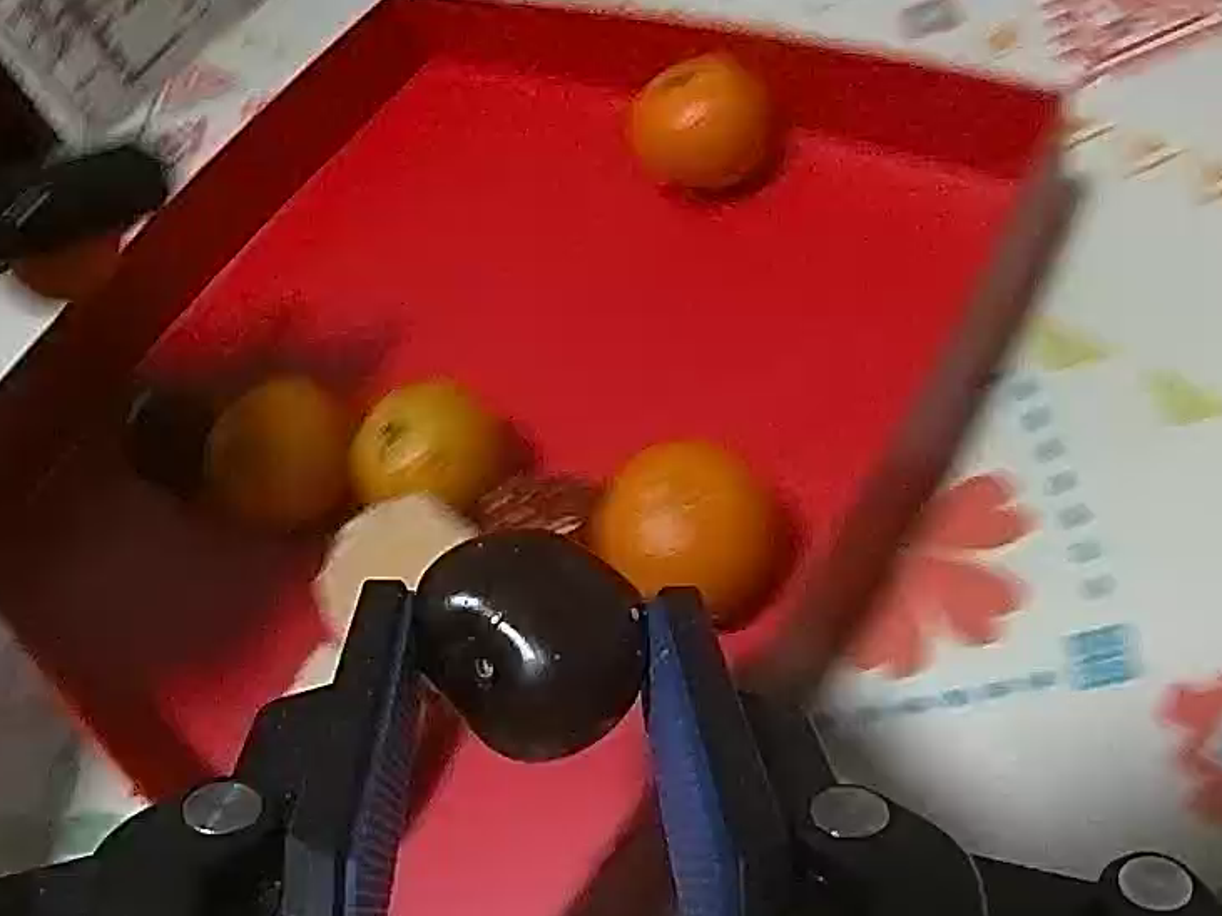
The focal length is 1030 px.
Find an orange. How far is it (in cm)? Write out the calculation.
Pixel: (697, 124)
Edges: (631, 147), (772, 106)
Span in the image = √((772 − 631)² + (147 − 106)²) = 147 px
Physical span ≈ 3.8 cm
Distance from the camera = focal length × physical span ÷ span in the image = 1030 × 3.8 ÷ 147 = 26.6 cm
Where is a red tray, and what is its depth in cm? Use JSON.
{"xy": [437, 208], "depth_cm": 30.6}
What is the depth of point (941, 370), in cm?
17.9
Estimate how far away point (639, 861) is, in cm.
14.8
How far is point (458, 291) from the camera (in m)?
0.280
